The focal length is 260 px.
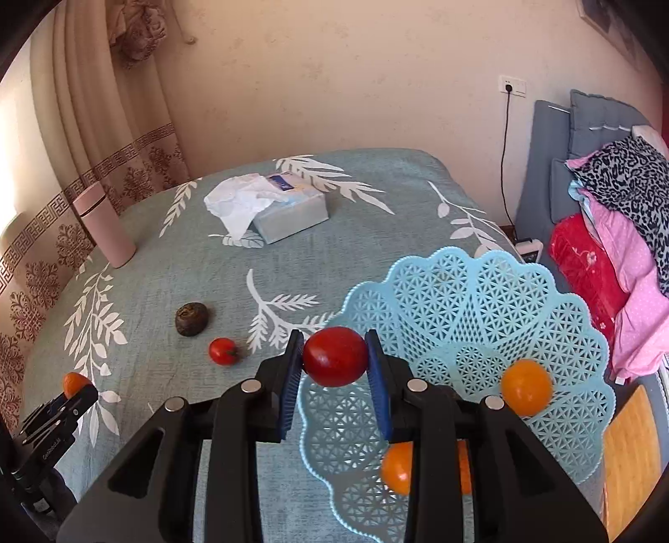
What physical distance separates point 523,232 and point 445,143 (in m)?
0.73

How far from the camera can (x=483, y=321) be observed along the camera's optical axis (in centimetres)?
18.8

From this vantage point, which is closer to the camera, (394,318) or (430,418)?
(430,418)

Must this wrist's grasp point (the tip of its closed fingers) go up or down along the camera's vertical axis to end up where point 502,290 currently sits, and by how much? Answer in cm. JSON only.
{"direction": "up", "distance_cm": 2.3}

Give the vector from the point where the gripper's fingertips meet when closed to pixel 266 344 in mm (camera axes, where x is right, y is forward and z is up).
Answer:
(-60, 95, -28)

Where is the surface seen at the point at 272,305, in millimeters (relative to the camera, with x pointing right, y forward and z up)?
(-60, 255, -32)

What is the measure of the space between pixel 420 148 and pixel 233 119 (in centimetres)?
80.7

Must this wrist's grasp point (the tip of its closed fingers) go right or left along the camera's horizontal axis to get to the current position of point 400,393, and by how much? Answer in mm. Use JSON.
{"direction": "right", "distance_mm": 21}

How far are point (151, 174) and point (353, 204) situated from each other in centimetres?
94.3

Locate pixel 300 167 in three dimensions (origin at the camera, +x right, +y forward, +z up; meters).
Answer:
(-0.059, 0.451, 0.200)

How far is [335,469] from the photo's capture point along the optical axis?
11.5 centimetres

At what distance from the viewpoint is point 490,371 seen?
0.17m

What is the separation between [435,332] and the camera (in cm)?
20.0

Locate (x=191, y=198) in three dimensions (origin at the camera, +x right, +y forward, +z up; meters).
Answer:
(-0.282, 0.449, 0.152)

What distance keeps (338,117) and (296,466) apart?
3.522 feet

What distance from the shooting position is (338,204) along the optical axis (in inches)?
14.53

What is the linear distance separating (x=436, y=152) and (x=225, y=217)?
1026 millimetres

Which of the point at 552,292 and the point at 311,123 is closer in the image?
the point at 552,292

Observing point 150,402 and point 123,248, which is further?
point 123,248

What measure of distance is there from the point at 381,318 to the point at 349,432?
0.294 feet

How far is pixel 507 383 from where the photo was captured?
135 mm

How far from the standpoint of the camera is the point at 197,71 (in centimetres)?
68.5

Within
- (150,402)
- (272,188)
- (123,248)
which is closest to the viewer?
(150,402)

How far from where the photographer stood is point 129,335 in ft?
0.82

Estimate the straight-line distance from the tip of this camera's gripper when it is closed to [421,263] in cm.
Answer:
10.6

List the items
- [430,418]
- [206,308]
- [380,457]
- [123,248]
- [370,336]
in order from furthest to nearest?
[123,248], [206,308], [380,457], [370,336], [430,418]

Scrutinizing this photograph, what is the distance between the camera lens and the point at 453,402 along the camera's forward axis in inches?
2.67
